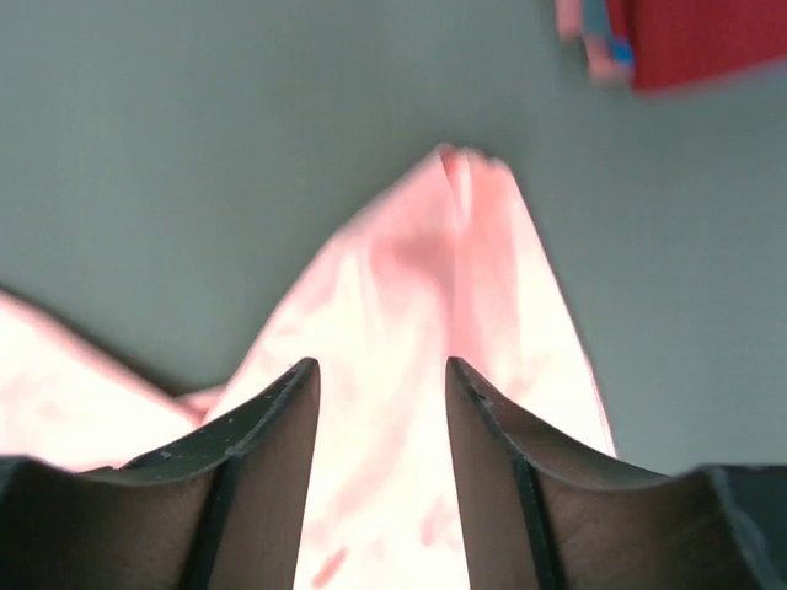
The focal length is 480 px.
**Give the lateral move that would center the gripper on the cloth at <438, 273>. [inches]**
1.0 to the right

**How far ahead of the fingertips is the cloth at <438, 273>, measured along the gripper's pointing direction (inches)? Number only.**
3.3

